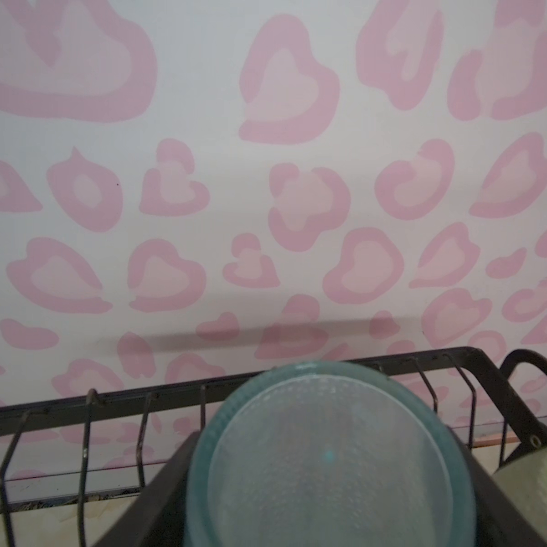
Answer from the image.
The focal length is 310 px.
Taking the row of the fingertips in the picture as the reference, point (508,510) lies below it.
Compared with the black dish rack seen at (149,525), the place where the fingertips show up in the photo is higher.
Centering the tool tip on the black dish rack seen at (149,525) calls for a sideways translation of 3.3 cm left.
